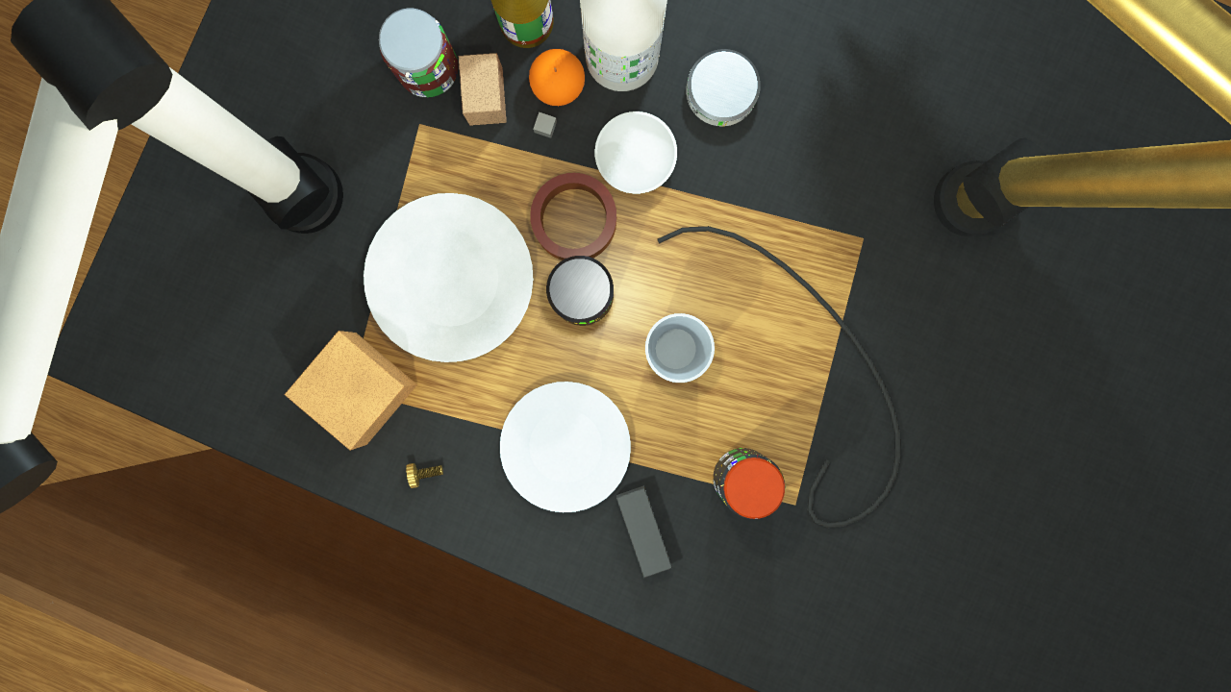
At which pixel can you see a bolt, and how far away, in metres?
[421,474], 1.326 metres

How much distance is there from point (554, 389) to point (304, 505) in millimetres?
872

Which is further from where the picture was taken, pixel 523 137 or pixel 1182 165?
pixel 523 137

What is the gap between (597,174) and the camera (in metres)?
1.351

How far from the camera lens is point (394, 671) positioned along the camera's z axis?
1397mm

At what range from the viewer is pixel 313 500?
6.844ft

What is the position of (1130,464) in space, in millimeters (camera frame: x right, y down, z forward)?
(612, 141, 1347)

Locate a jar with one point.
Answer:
(418, 52)

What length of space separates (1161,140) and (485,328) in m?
0.836

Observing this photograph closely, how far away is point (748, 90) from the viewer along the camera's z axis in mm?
1318

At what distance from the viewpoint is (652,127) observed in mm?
1339

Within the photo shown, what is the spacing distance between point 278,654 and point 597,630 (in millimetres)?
862

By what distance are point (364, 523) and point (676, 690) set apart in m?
0.646

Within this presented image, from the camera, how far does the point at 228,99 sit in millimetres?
1352

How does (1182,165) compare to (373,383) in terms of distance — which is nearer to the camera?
(1182,165)

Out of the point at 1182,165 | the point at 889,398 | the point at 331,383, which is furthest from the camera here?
the point at 889,398

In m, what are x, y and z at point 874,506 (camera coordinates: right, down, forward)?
(0.306, 0.189, 1.340)

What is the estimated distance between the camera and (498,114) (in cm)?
130.6

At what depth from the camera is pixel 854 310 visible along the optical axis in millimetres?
1349
